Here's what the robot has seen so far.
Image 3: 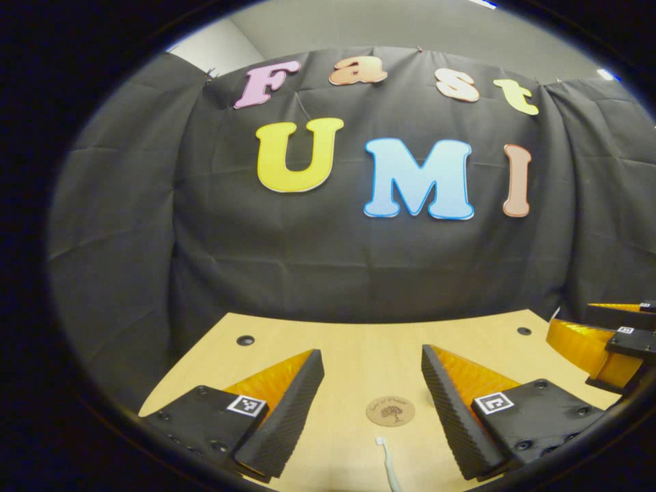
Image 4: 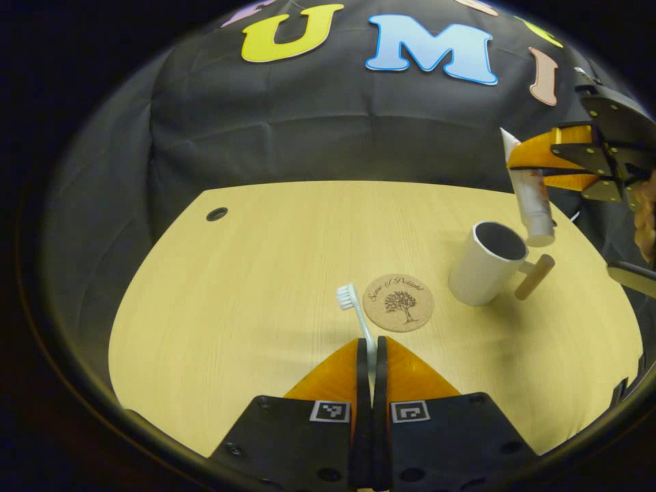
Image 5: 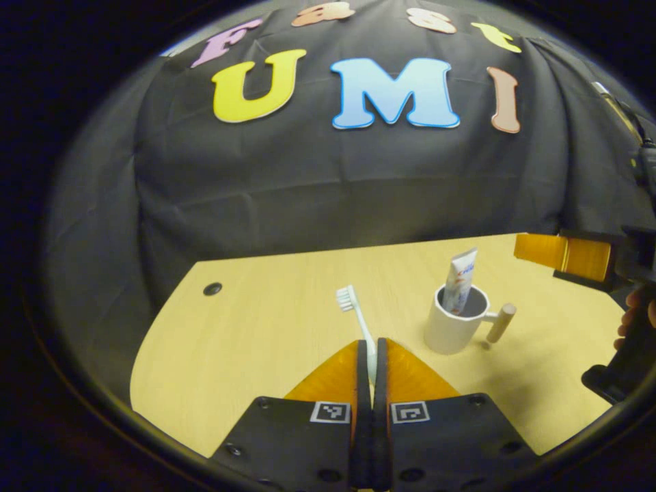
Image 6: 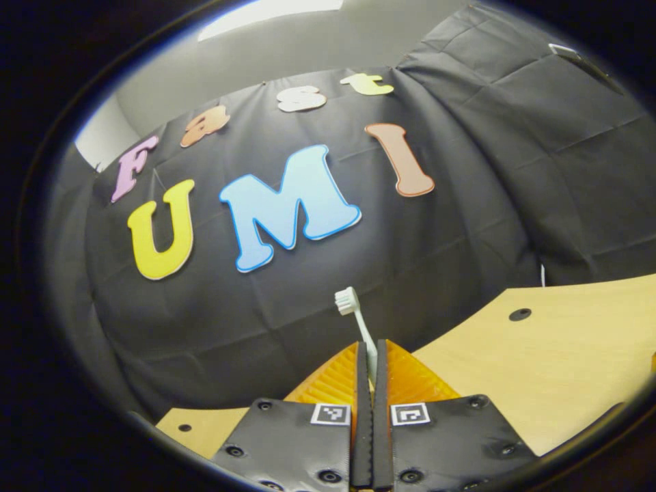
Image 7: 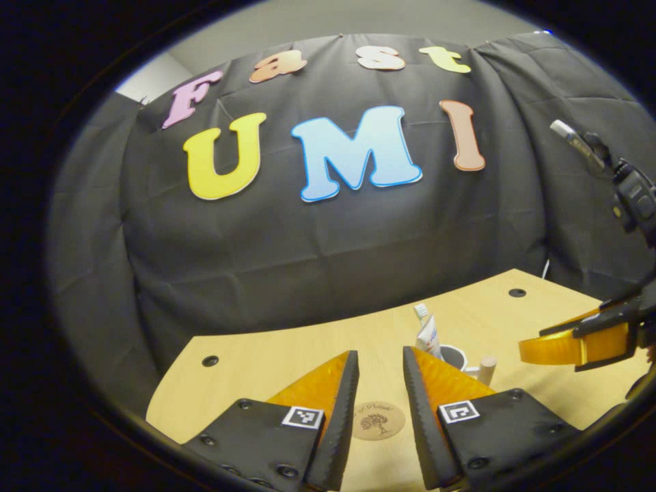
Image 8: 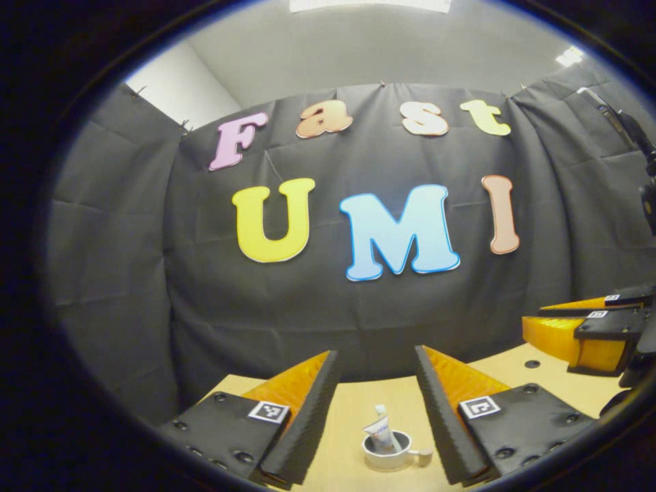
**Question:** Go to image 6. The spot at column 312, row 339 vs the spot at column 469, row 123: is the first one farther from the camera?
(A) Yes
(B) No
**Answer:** (B)

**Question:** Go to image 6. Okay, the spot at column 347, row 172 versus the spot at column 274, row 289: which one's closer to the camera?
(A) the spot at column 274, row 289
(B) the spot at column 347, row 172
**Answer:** (A)

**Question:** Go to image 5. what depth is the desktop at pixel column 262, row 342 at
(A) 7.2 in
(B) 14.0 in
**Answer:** (B)

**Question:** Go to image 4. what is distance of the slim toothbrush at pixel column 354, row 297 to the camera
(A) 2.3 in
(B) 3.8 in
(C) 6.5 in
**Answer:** (C)

